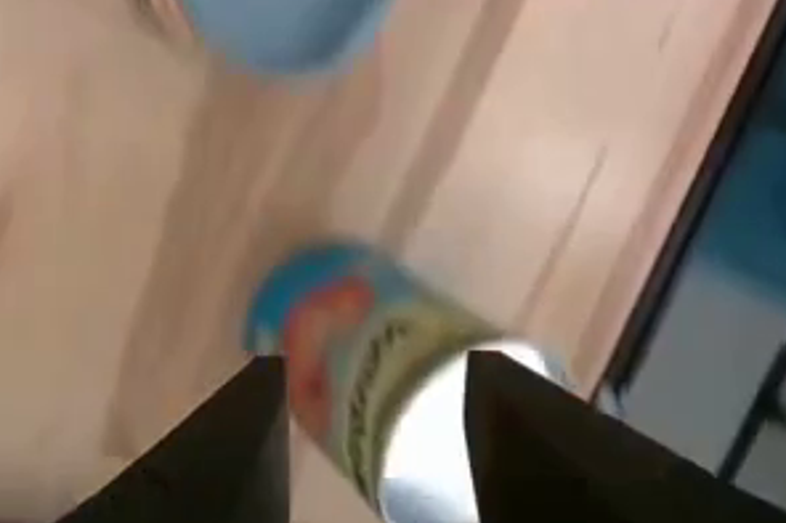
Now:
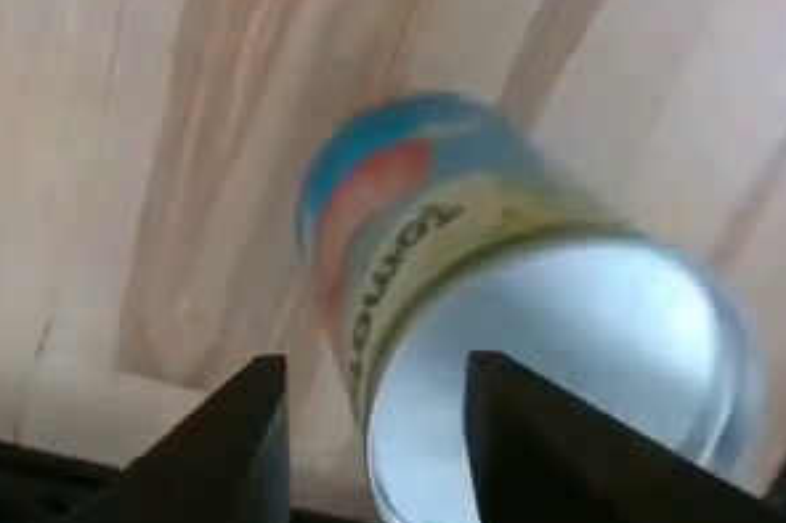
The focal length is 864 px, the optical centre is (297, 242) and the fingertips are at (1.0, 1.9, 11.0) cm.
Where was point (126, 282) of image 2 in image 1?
[116, 386]
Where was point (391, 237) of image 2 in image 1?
[363, 347]
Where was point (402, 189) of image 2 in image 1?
[357, 314]
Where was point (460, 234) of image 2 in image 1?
[417, 342]
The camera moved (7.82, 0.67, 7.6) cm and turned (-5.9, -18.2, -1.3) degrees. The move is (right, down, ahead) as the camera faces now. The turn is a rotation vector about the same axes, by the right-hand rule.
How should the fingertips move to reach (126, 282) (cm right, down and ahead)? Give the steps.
Same point in image 1: (116, 386)
Lens distortion: small
Without the rotation = (116, 386) rotated by (5.9, 18.2, 1.3) degrees = (392, 293)
Shift in x = 392 - 126 = 266 px
Pixels from centre = 392 - 297 = 95 px
Depth = (focal length * move right - pixels from centre * move ahead) / shift = (864 * 7.82 - 95 * 7.6) / 266 = (6756.48 - 722) / 266 = 6034.48 / 266 = 22.7 cm
Right of the camera = (x - centre x) * depth / focal length = (126 - 297) * 22.7 / 864 = -4.5 cm
Down from the camera = (y - centre y) * depth / focal length = (282 - 242) * 22.7 / 864 = 1.1 cm
Offset = (right, down, depth) - fingertips = (-4.5, 1.1, 22.7) - (1.0, 1.9, 11.0) = (-5.5, -0.8, 11.7) cm
Would closing now pinch that exact spot? no
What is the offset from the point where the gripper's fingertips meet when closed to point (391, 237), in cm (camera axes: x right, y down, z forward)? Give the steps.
Same point in image 1: (363, 347)
Lens distortion: small
Without the rotation = (363, 347) rotated by (5.9, 18.2, 1.3) degrees = (653, 266)
Shift in x = 653 - 391 = 262 px
Pixels from centre = 653 - 297 = 356 px
Depth = (focal length * move right - pixels from centre * move ahead) / shift = (864 * 7.82 - 356 * 7.6) / 262 = (6756.48 - 2705.6) / 262 = 4050.88 / 262 = 15.5 cm
Right of the camera = (x - centre x) * depth / focal length = (391 - 297) * 15.5 / 864 = 1.7 cm
Down from the camera = (y - centre y) * depth / focal length = (237 - 242) * 15.5 / 864 = -0.1 cm
Offset = (right, down, depth) - fingertips = (1.7, -0.1, 15.5) - (1.0, 1.9, 11.0) = (0.7, -2.0, 4.5) cm
Would closing now pinch that exact spot? no
